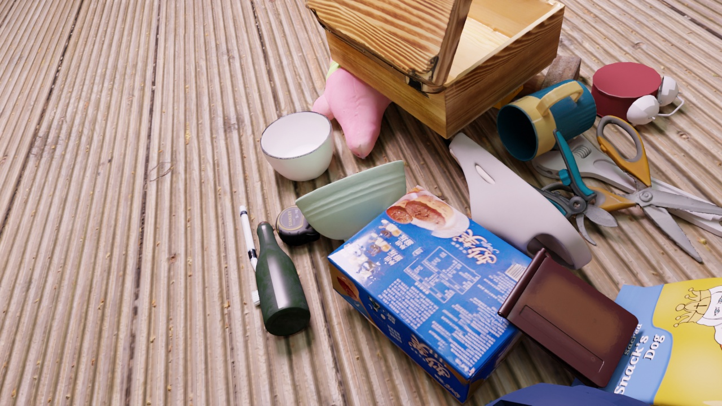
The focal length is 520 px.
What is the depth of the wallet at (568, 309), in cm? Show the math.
Endpoints: (518, 281), (621, 357)
True size ≈ 12.7 cm
Size in pixels = √((621 − 518)² + (357 − 281)²) = 128 px
Depth = focal length × true size ÷ size in pixels = 520 × 12.7 ÷ 128 = 51.6 cm
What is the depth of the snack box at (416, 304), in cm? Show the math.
Endpoints: (371, 222), (512, 348)
True size ≈ 21.3 cm
Size in pixels = √((512 − 371)² + (348 − 222)²) = 189 px
Depth = focal length × true size ÷ size in pixels = 520 × 21.3 ÷ 189 = 58.6 cm
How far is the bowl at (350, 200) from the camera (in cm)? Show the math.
Endpoints: (308, 223), (405, 177)
True size ≈ 14.1 cm
Size in pixels = √((405 − 308)² + (223 − 177)²) = 107 px
Depth = focal length × true size ÷ size in pixels = 520 × 14.1 ÷ 107 = 68.5 cm
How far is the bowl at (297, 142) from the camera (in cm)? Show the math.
Endpoints: (260, 145), (334, 145)
True size ≈ 11.7 cm
Size in pixels = 334 − 260 = 74 px
Depth = focal length × true size ÷ size in pixels = 520 × 11.7 ÷ 74 = 82.2 cm
